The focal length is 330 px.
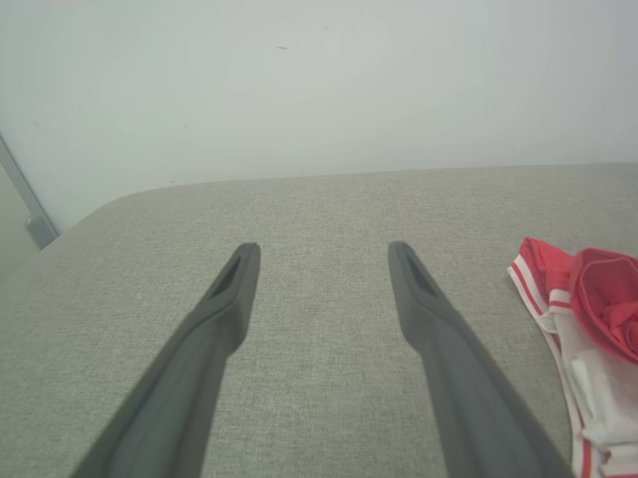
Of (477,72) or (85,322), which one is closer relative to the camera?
(85,322)

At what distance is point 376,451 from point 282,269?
0.519ft

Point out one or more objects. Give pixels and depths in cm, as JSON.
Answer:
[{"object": "white sleeve", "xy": [597, 386], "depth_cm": 15.5}]

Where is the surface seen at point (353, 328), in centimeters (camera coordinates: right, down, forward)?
(2.4, 6.3, 23.0)

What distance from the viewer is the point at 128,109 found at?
0.620m

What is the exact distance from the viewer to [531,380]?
185mm

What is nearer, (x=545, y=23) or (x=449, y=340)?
(x=449, y=340)

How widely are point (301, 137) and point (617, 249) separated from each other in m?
0.502

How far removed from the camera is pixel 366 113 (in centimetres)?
57.8

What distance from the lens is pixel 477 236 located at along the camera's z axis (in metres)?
0.294

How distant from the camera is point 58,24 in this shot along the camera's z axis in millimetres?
546

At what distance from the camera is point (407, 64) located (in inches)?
20.68

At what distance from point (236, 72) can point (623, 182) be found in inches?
23.41

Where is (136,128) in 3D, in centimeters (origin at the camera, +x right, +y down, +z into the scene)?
(-35.8, -21.9, 64.1)

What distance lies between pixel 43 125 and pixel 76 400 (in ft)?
2.261

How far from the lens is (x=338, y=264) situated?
0.931 ft

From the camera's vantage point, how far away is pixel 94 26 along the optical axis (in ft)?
1.778

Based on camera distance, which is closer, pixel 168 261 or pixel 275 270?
pixel 275 270
